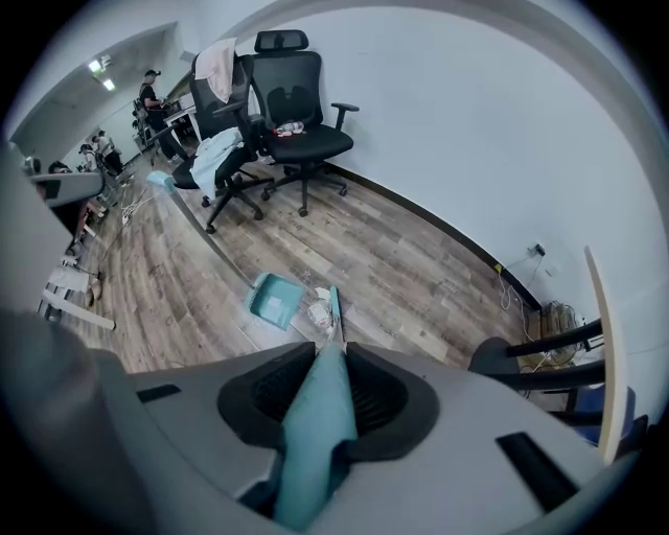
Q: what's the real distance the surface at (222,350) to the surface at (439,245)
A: 154.6 centimetres
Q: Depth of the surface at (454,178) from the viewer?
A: 79.1 centimetres
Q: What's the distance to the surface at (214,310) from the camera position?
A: 74.7 centimetres
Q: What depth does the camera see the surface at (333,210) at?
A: 114.4 centimetres
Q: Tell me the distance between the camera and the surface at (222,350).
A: 65.3 centimetres
